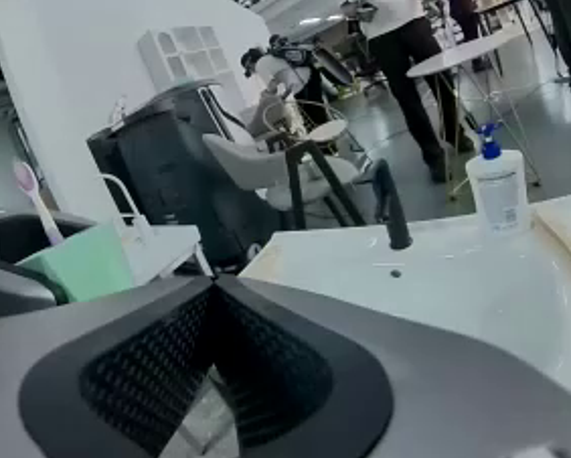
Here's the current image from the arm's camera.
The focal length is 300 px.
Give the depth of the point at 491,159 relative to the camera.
460 millimeters
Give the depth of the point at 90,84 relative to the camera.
2067 millimeters
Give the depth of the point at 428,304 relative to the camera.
505 millimeters
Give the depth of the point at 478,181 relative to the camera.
483 millimeters
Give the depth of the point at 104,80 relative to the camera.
2182 millimeters
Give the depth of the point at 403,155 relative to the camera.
2225 millimeters
